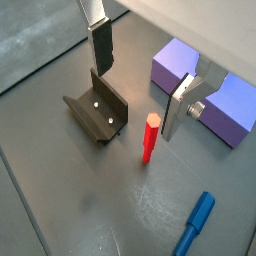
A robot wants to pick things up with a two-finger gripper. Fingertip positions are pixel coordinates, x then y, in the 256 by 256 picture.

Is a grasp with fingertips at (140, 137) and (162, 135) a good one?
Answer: Yes

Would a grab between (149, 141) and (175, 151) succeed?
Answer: No

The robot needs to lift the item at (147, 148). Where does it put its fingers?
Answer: [[138, 130], [163, 139]]

